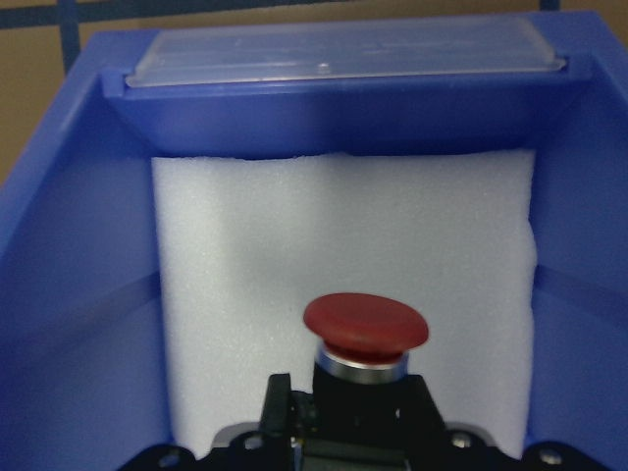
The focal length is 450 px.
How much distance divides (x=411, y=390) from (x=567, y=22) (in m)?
0.152

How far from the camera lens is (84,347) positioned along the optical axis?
0.170 m

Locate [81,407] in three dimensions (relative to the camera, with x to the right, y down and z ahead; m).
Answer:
(-0.087, 0.063, 0.168)

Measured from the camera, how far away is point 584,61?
16.4 centimetres

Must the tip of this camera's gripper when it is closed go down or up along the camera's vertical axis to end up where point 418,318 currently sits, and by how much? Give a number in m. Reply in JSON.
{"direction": "up", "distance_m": 0.031}

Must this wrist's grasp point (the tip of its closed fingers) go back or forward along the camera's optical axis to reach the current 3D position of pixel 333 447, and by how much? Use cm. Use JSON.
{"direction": "back", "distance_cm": 3.5}

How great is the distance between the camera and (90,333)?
0.568 ft

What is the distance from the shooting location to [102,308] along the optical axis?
180 millimetres

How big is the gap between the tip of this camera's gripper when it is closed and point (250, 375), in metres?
0.073

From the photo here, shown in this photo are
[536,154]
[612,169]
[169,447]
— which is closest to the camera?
[169,447]

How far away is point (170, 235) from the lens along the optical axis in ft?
0.700

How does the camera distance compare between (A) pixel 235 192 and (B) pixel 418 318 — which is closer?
(B) pixel 418 318

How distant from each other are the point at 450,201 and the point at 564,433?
11.0cm

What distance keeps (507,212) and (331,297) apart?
10.0cm

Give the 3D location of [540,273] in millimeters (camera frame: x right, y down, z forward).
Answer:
(101, 16, 205)

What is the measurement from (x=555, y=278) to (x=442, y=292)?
1.89 inches

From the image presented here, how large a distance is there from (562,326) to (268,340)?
13.0 centimetres

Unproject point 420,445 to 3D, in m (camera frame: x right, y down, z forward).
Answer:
(0.026, 0.053, 0.115)

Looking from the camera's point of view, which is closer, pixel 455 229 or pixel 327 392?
pixel 327 392

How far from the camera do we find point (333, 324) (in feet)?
0.473

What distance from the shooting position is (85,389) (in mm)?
170

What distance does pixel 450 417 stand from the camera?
0.712 feet

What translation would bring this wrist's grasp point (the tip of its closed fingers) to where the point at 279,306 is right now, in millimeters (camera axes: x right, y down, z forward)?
(-30, -25, 53)

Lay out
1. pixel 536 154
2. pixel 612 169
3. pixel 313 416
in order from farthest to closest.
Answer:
1. pixel 536 154
2. pixel 612 169
3. pixel 313 416

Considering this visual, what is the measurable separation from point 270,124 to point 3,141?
0.145m

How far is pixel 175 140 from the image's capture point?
202 mm
